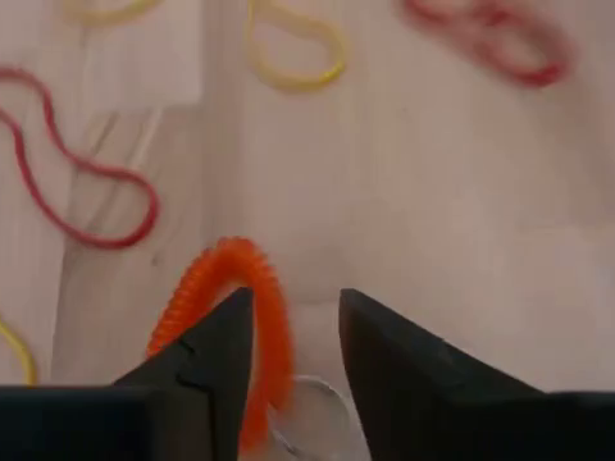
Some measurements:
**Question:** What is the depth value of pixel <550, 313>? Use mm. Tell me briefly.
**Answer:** Measured from the camera, pixel <550, 313> is 131 mm away.

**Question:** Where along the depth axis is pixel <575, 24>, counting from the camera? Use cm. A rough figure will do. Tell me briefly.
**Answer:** The depth of pixel <575, 24> is 17 cm.

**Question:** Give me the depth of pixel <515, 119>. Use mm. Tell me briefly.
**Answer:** Pixel <515, 119> appears at a camera distance of 156 mm.

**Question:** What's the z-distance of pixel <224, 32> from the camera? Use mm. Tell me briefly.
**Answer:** The distance from the camera to pixel <224, 32> is 166 mm.

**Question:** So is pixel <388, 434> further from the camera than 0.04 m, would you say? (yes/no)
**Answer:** yes

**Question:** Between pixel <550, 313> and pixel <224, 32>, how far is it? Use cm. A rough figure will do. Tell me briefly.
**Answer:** The estimated distance from pixel <550, 313> to pixel <224, 32> is 15 cm.

